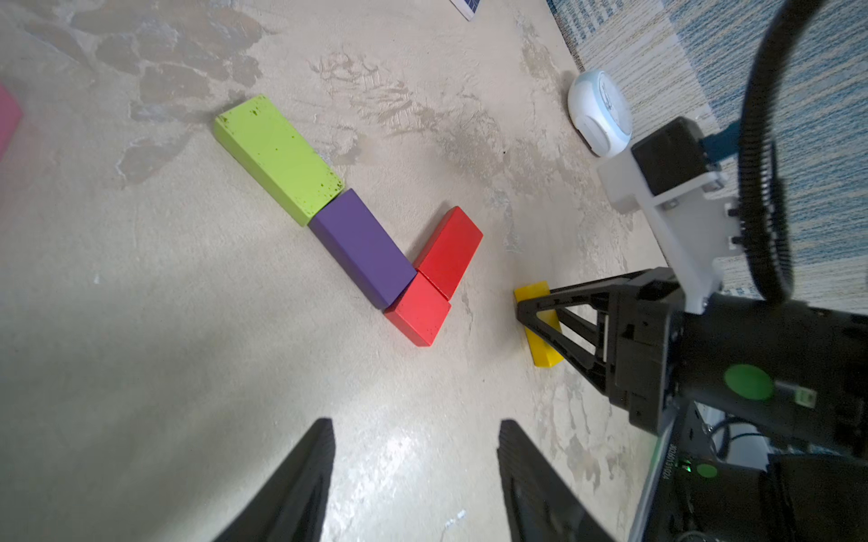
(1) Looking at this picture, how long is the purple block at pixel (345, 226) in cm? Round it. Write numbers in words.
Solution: six centimetres
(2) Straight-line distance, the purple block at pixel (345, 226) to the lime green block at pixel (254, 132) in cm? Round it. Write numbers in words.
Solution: six centimetres
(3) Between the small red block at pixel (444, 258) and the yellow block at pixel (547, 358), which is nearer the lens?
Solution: the small red block
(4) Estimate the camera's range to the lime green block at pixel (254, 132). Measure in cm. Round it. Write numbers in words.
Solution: fifteen centimetres
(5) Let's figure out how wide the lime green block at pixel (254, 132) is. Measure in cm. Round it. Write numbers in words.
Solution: three centimetres
